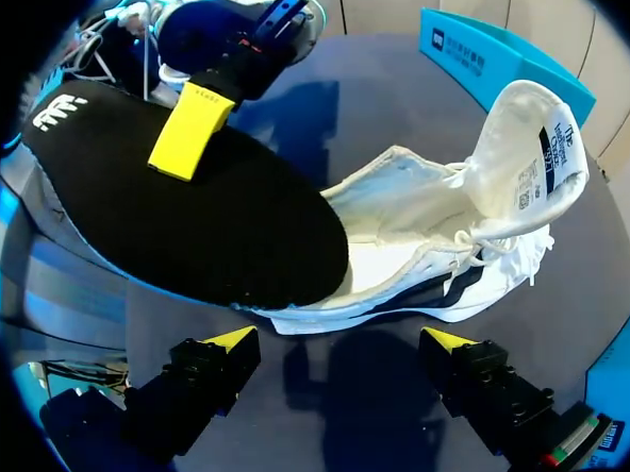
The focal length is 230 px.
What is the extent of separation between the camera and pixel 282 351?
18.4 centimetres

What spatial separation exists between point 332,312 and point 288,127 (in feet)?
0.96

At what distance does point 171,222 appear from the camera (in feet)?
0.23

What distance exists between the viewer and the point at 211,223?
0.08 metres

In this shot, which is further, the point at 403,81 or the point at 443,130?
the point at 403,81

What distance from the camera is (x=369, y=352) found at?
0.552 ft

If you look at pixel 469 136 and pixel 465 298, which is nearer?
pixel 465 298

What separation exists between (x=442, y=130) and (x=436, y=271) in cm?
26.3

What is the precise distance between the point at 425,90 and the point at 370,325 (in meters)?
0.39

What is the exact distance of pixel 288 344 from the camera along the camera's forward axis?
0.19 m

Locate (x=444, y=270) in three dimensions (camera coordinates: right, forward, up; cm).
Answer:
(6.4, 9.6, -1.7)

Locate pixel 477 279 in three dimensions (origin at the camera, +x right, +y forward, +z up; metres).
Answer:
(0.111, 0.123, -0.029)

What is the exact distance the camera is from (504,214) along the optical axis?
0.09 meters

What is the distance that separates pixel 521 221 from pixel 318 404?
20.3 centimetres

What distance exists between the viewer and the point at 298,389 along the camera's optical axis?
16.6 cm

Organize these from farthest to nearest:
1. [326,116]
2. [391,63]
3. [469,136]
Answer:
[391,63], [326,116], [469,136]

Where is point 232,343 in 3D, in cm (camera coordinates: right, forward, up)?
(-3.6, 8.1, -4.4)

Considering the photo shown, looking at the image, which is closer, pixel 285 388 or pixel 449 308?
pixel 449 308

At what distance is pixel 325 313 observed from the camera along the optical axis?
0.12m

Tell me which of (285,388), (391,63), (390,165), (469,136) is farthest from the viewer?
(391,63)

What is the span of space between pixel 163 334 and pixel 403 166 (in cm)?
31.0

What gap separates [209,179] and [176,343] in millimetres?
230

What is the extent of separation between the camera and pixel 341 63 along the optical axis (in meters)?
0.40
